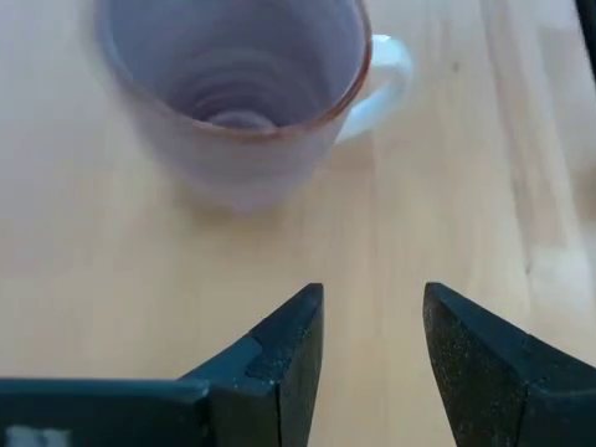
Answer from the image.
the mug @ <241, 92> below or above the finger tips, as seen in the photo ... above
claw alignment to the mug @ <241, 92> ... left 2.2 in, up 2.0 in
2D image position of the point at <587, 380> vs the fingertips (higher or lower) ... lower
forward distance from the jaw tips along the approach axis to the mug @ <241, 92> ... 4.4 in
